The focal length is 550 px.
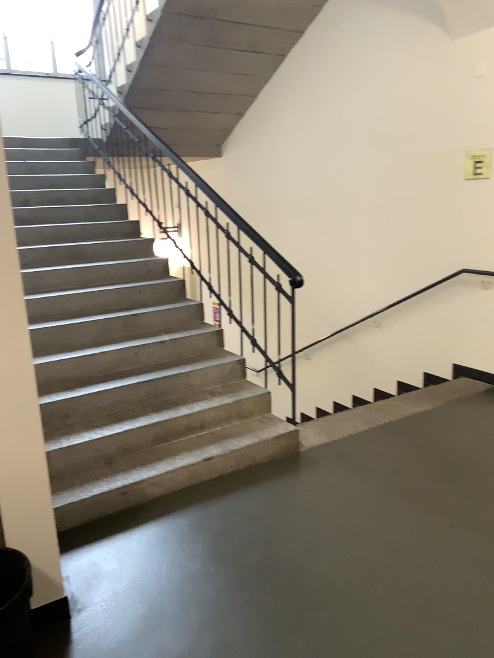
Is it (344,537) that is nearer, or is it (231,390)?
(344,537)

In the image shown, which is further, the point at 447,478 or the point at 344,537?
the point at 447,478

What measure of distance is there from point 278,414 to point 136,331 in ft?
3.73

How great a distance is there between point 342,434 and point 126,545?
62.9 inches

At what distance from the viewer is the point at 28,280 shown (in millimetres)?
3988

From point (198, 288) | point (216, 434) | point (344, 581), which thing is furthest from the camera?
point (198, 288)

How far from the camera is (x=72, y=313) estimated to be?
3.78 metres

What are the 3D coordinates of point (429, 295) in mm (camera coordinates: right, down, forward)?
(1560, -222, 4641)

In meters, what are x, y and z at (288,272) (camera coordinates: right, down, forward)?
(0.24, -0.28, 3.13)

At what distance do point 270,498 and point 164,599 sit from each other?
831mm

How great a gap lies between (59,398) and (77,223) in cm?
209

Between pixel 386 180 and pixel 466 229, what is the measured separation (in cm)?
90

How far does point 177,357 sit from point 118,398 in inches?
21.9

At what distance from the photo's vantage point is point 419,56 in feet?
14.4

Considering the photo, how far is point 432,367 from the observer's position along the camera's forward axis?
4.68 meters

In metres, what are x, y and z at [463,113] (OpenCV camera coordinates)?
(1.63, -1.56, 4.09)

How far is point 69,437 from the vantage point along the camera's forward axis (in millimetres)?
2973

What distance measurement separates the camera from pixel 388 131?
4.73 m

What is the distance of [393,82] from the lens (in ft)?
15.2

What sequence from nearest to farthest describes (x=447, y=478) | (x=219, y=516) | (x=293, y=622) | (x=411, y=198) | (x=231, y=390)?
1. (x=293, y=622)
2. (x=219, y=516)
3. (x=447, y=478)
4. (x=231, y=390)
5. (x=411, y=198)

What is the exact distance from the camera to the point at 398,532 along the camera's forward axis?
248 cm

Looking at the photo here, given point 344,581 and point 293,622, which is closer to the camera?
point 293,622

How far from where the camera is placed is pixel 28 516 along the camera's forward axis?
190 cm
